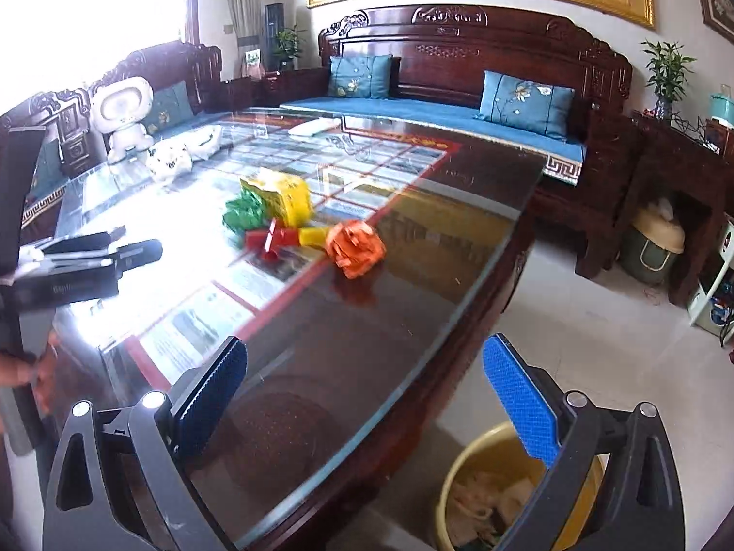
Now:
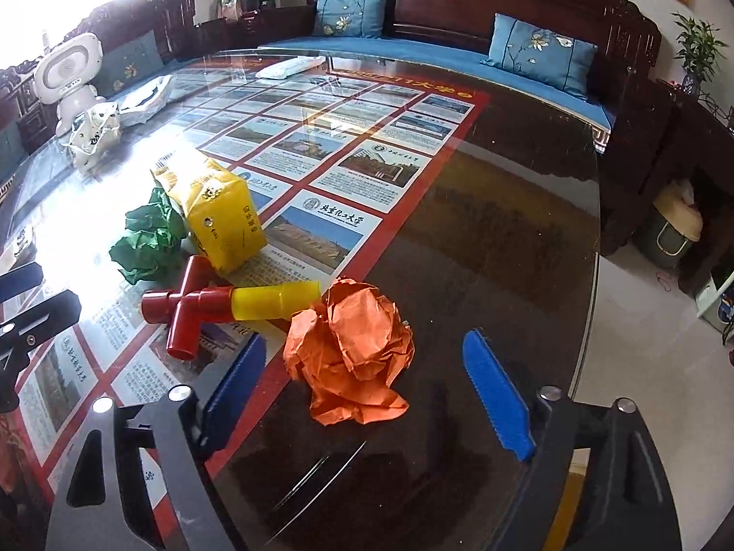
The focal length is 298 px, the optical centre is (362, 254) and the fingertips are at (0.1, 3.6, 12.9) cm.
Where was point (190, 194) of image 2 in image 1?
[278, 186]
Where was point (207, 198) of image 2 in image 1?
[290, 187]
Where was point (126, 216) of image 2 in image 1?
[227, 204]
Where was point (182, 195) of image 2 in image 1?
[271, 188]
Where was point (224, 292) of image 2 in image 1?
[295, 230]
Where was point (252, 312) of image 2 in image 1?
[309, 238]
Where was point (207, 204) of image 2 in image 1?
[290, 190]
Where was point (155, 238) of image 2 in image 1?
[251, 212]
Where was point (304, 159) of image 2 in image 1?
[331, 185]
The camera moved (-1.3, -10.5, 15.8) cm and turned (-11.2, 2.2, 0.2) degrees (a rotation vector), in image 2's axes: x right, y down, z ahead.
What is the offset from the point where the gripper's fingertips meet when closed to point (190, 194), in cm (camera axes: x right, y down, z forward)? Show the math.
Same point in image 1: (278, 186)
Lens distortion: noticeable, but triangulation still works here
Corrected for the turn = (278, 186) rotated by (11.2, -2.2, -0.2) degrees = (259, 120)
Shift in y = 120 - 194 = -74 px
Pixels from centre = 120 - 254 = -134 px
Depth = (focal length * move down - pixels from centre * move ahead) / shift = (298 * (-10.5) - (-134) * 15.8) / (-74) = (-3129 - (-2117.2)) / (-74) = -1011.8 / (-74) = 13.7 cm
Right of the camera ≈ -9.2 cm
Down from the camera ≈ -3.1 cm
Offset = (right, down, depth) - fingertips = (-9.2, -3.1, 13.7) - (0.1, 3.6, 12.9) = (-9.3, -6.7, 0.8) cm
Between the fingers? no
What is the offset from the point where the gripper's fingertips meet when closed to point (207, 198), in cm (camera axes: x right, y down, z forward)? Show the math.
Same point in image 1: (290, 187)
Lens distortion: noticeable, but triangulation still works here
Corrected for the turn = (290, 187) rotated by (11.2, -2.2, -0.2) degrees = (272, 121)
Shift in y = 121 - 198 = -77 px
Pixels from centre = 121 - 254 = -133 px
Depth = (focal length * move down - pixels from centre * move ahead) / shift = (298 * (-10.5) - (-133) * 15.8) / (-77) = (-3129 - (-2101.4)) / (-77) = -1027.6 / (-77) = 13.3 cm
Right of the camera ≈ -7.7 cm
Down from the camera ≈ -2.8 cm
Offset = (right, down, depth) - fingertips = (-7.7, -2.8, 13.3) - (0.1, 3.6, 12.9) = (-7.8, -6.4, 0.4) cm
Between the fingers? no
